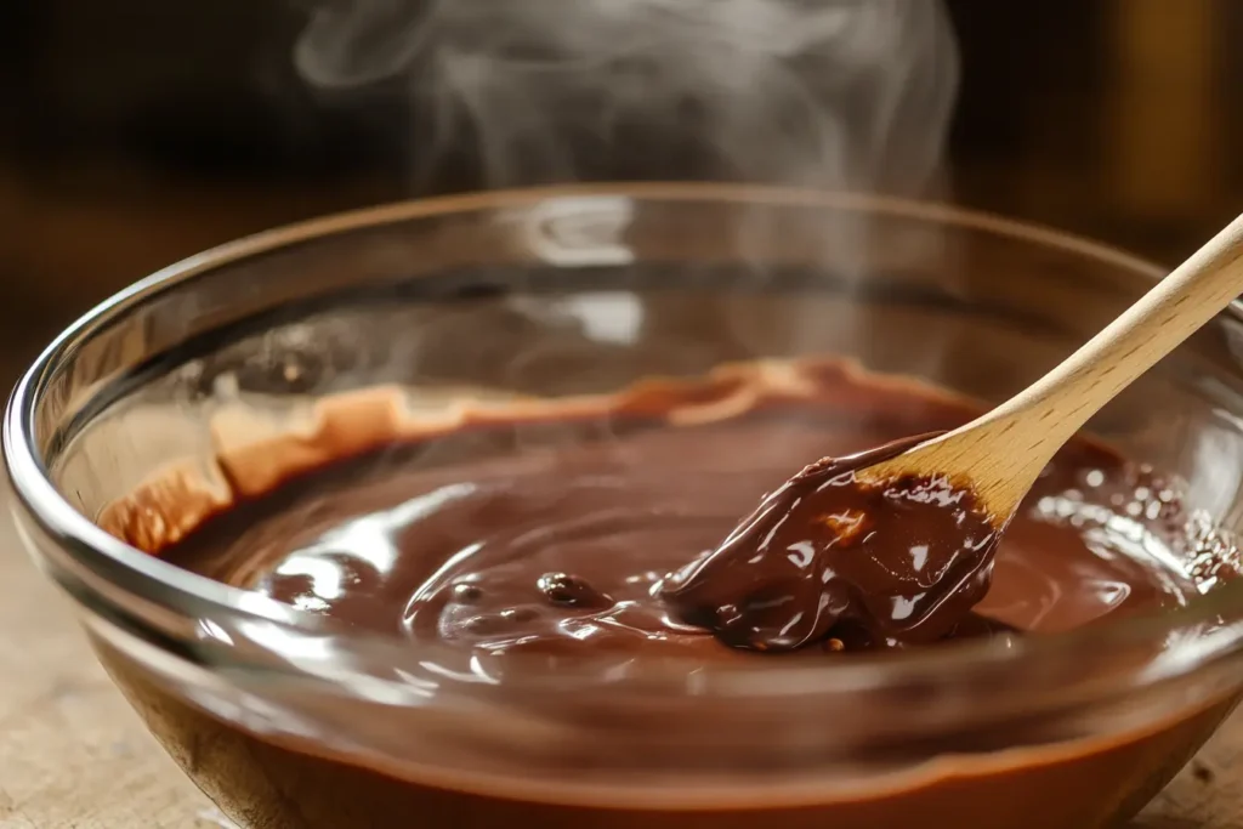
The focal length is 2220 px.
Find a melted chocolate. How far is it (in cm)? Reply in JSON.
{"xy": [669, 515], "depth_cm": 39.2}
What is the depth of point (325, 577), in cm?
36.4
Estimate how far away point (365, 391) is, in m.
0.443
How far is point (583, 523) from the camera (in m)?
0.386
